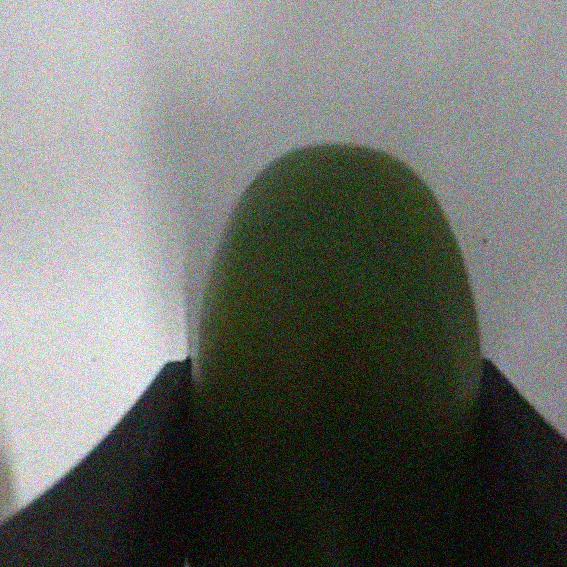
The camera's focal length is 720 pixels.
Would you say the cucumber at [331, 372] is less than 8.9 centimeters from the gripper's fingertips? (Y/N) Y.
